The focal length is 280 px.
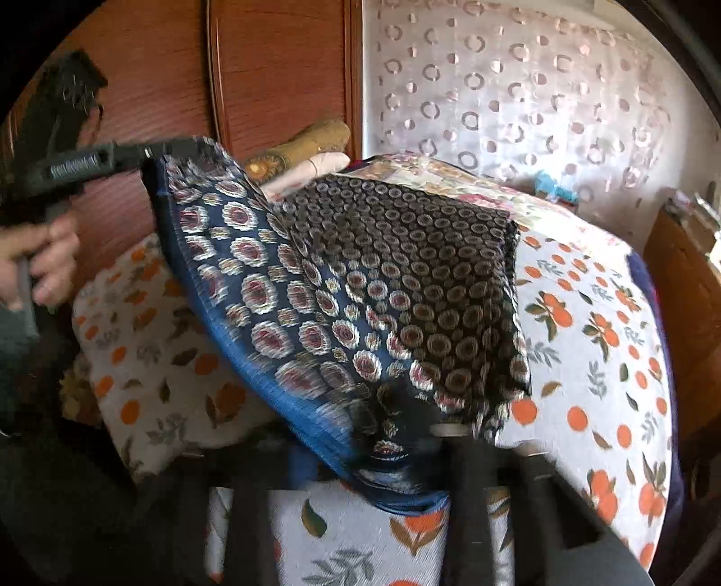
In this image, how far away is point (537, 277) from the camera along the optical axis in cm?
25.9

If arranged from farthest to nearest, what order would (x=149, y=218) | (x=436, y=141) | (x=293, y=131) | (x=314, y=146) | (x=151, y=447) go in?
(x=436, y=141), (x=293, y=131), (x=149, y=218), (x=314, y=146), (x=151, y=447)

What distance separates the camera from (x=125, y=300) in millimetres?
240

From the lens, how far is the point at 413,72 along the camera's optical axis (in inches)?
59.38

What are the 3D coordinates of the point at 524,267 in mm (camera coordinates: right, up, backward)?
(185, 47, -271)

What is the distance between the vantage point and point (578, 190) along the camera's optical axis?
4.633ft

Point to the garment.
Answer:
(405,271)

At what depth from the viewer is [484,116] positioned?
4.899ft

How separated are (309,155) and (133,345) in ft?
1.248

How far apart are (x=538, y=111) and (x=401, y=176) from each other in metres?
1.223

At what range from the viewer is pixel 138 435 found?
144mm

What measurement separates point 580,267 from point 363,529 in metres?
0.368

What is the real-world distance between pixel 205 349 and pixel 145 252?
0.766ft

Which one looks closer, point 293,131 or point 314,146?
point 314,146

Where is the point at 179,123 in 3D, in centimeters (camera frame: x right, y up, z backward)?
(-53.0, 54.9, -56.1)

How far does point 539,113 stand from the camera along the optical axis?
49.11 inches

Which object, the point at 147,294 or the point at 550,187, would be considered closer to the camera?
the point at 147,294

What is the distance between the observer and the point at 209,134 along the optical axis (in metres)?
0.668
